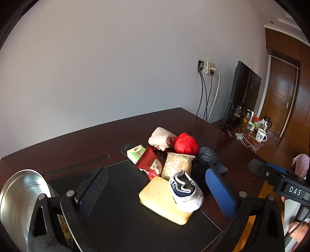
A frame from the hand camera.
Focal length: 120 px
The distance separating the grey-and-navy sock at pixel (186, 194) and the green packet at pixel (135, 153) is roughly 19.2 cm.
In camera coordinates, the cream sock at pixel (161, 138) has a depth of 33.6 cm.
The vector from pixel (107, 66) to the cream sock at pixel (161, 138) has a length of 35.5 cm.
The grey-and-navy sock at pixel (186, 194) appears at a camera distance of 15.5 cm.
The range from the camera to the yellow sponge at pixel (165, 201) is 19.8 cm.
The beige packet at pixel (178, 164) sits 25.8 cm from the camera.
